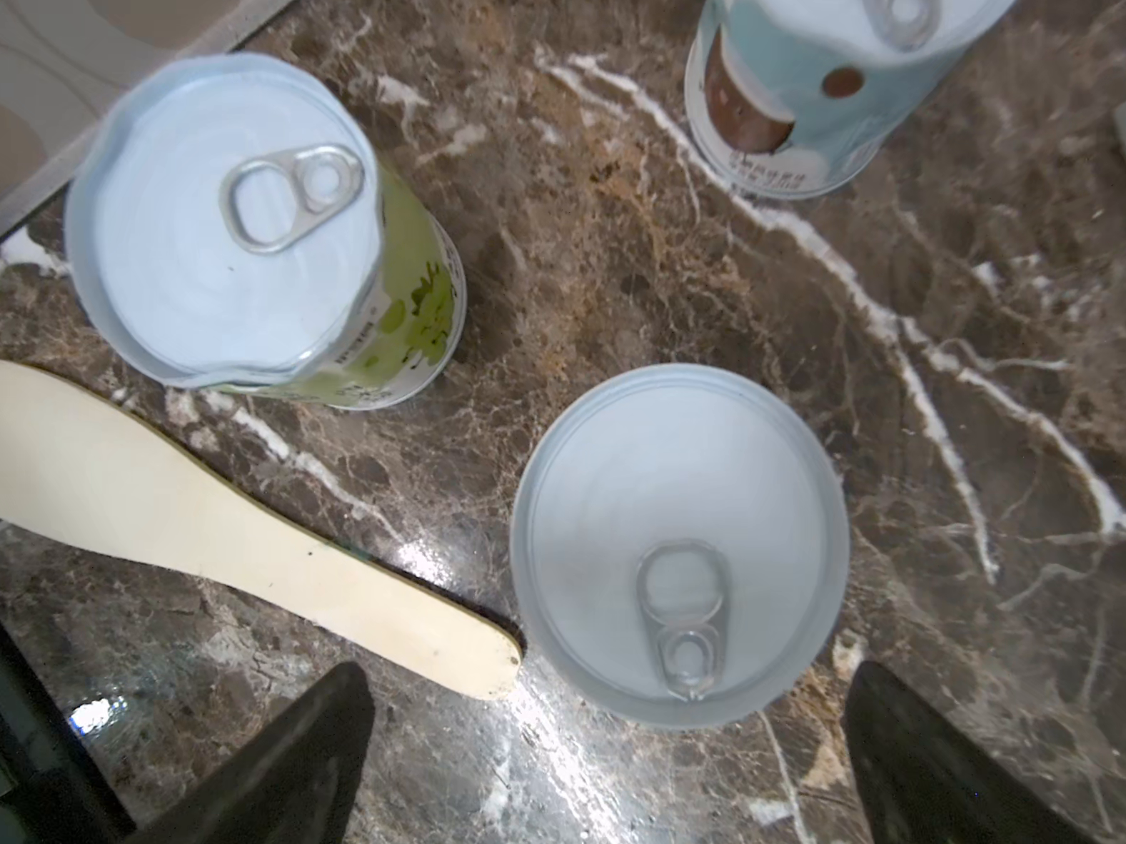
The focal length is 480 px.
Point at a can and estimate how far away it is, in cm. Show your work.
Location: (270, 269)
Edges: (126, 360), (378, 157)
Apparent size = √((378 − 126)² + (360 − 157)²) = 324 px
Actual size ≈ 7.3 cm
Distance = focal length × actual size ÷ apparent size = 480 × 7.3 ÷ 324 = 10.8 cm
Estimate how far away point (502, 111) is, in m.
0.174
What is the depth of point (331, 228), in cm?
11.0
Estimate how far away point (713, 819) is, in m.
0.165
